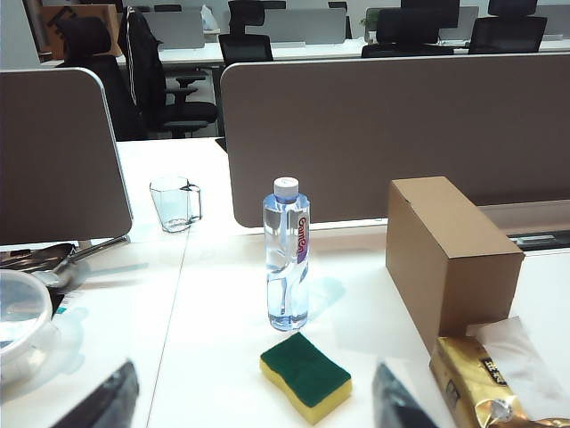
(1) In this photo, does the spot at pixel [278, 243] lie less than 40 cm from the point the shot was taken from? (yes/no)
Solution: no
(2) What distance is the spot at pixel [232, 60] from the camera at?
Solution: 303.0 cm
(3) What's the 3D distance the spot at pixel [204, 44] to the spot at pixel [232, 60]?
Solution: 141.5 cm
